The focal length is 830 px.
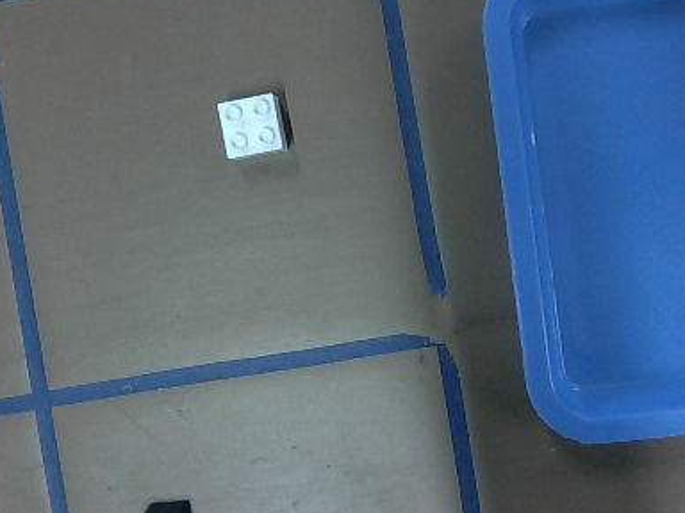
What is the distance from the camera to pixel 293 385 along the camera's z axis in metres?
0.492

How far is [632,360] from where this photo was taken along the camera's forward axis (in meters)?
0.468

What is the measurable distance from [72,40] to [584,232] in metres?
0.321

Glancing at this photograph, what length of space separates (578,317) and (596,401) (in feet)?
0.156

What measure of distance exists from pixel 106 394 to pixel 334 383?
13.6 centimetres

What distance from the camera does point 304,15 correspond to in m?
0.478

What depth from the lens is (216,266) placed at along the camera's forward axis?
493 millimetres

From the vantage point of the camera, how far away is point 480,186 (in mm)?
473

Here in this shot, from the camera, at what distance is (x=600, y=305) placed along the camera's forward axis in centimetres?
46.8

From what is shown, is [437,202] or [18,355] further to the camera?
[18,355]

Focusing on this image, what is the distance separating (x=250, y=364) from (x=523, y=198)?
0.612 feet

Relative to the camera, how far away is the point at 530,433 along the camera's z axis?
0.479 metres

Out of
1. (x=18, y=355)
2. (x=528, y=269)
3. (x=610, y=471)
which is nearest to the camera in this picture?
(x=528, y=269)

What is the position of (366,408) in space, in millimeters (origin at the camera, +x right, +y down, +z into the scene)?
(14, 89, 488)

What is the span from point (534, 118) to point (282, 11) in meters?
0.159

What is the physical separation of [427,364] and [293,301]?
86 mm

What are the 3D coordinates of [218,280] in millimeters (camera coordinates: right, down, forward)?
(-73, 14, 493)

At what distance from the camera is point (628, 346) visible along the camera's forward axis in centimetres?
46.8

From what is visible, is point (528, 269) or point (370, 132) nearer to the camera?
point (528, 269)

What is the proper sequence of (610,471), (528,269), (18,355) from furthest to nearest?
(18,355)
(610,471)
(528,269)

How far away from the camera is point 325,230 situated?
1.589ft

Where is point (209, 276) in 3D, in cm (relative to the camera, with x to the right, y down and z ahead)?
(-7.8, 1.2, 49.3)
